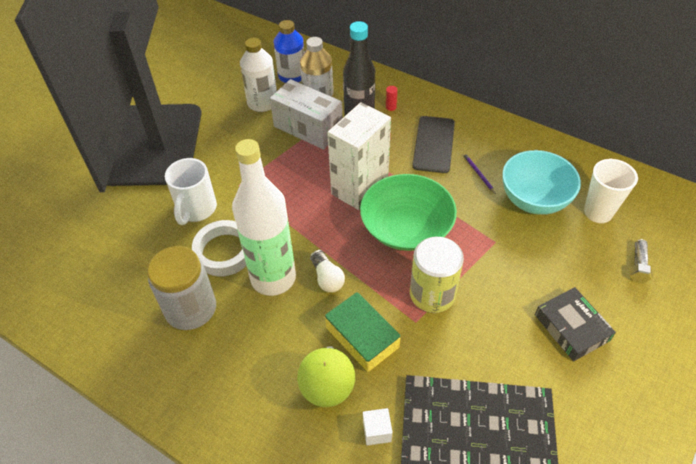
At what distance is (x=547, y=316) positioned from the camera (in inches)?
38.69

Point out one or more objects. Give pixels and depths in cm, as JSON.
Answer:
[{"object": "box", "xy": [358, 153], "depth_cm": 104.1}]

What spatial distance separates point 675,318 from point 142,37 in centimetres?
104.9

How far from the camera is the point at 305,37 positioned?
4.836ft

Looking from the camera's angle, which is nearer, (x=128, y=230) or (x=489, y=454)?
(x=489, y=454)

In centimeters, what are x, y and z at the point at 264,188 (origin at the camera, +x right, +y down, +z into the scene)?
(-11.5, -6.0, 88.1)

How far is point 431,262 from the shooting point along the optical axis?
37.35 inches

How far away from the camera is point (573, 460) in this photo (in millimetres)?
877

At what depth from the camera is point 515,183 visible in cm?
117.2

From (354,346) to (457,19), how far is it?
81.3 cm

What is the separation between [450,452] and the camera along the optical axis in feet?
2.865

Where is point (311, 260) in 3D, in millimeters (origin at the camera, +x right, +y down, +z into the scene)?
(-61, 47, 1062)

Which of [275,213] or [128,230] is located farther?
[128,230]

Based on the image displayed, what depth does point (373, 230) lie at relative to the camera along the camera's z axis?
109.7 centimetres

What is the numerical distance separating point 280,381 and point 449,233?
39.1cm

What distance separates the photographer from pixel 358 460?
88.2 cm

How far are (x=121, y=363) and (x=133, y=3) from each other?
640mm

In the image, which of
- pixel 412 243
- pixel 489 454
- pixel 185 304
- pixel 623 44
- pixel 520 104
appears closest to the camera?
pixel 489 454
